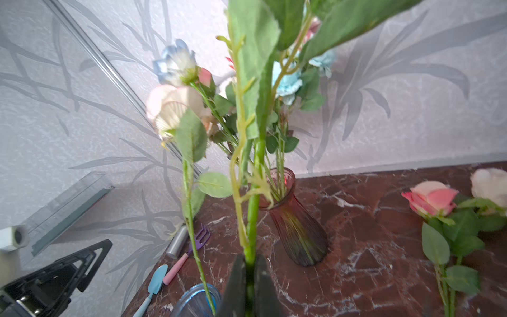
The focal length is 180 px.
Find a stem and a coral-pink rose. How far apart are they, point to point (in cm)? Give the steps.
Stem: at (187, 180), depth ≈ 22.6 cm
Coral-pink rose: at (430, 197), depth ≈ 34.4 cm
Difference in the image plane ≈ 43.3 cm
Depth difference = 34.4 − 22.6 = 11.8 cm
Distance = √(difference in the image plane² + depth difference²) = √(43.3² + 11.8²) = 44.9 cm
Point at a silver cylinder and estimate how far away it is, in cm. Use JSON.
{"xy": [175, 247], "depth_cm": 67.9}
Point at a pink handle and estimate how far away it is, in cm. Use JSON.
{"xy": [177, 266], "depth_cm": 62.3}
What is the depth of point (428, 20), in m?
0.321
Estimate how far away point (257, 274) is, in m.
0.077
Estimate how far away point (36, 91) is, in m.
0.579
